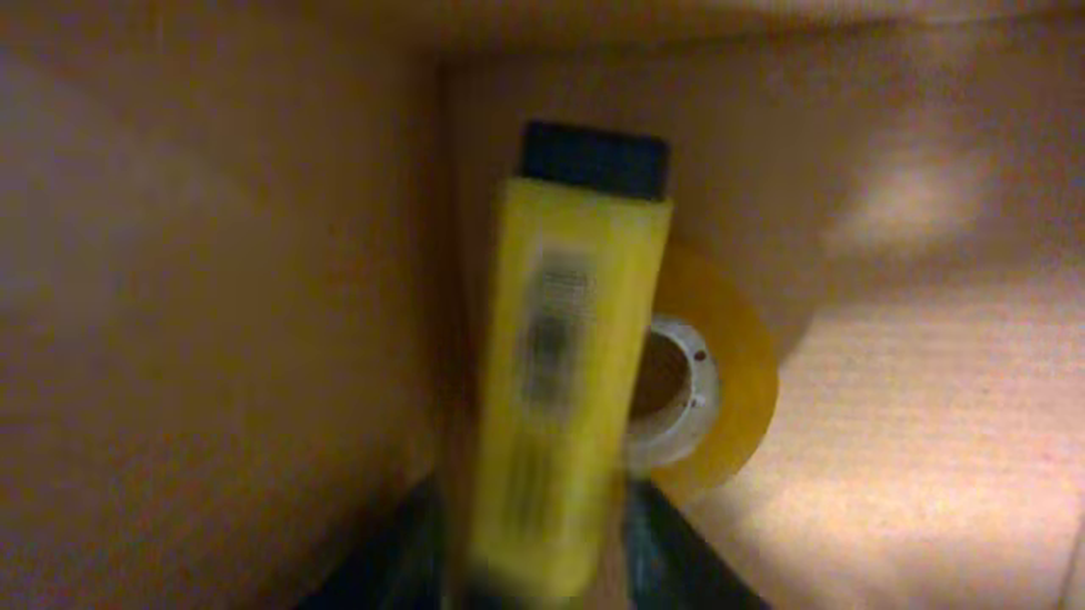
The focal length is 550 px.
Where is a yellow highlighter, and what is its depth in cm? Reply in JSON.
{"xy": [585, 205], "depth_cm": 7.3}
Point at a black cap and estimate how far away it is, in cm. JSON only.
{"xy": [604, 161], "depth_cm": 7.4}
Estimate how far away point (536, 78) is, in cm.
10.9
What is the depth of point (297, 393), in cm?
7.7
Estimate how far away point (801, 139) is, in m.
0.103
